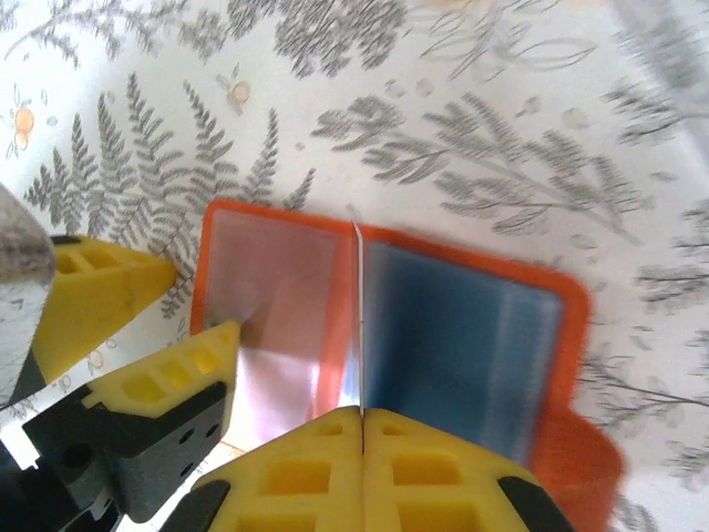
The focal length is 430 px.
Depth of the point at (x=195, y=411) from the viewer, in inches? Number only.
4.9

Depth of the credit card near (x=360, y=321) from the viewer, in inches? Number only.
5.9

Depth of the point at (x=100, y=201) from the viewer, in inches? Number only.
7.8

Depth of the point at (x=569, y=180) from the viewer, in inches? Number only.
5.2

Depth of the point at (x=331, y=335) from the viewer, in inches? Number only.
6.3

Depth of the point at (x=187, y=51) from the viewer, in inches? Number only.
6.8

